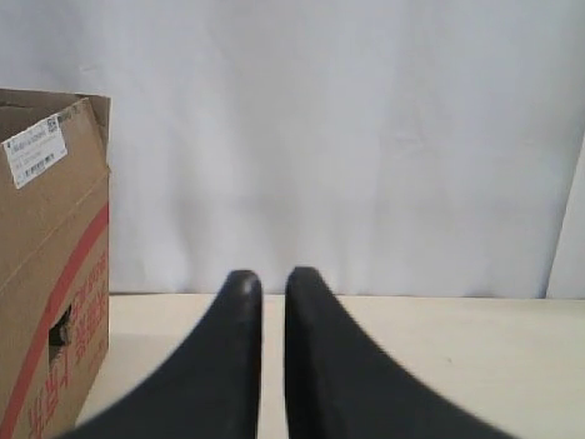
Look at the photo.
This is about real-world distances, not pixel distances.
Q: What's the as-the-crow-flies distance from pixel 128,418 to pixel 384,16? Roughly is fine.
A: 60 cm
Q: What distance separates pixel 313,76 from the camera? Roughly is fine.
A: I'd say 63 cm.
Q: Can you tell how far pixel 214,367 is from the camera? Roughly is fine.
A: It's 8 cm away.
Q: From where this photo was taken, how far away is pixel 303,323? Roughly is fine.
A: Approximately 10 cm.
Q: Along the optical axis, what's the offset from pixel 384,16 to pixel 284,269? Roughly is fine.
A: Estimated 9 cm.
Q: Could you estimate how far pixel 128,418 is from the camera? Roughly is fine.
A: Looks like 7 cm.
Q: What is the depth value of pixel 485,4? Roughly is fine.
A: I'd estimate 62 cm.
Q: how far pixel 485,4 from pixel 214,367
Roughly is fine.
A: My estimate is 62 cm.
